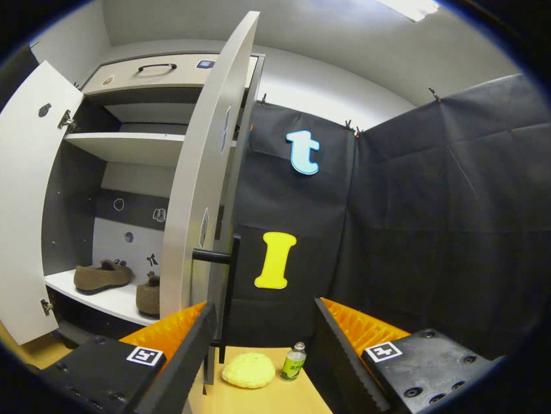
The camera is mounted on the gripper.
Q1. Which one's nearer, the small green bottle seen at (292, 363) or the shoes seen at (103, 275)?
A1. The shoes

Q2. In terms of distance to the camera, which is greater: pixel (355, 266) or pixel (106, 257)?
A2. Pixel (355, 266)

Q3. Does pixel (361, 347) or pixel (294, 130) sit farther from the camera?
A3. Pixel (294, 130)

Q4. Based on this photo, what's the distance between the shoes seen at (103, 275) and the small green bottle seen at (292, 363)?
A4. About 686 mm

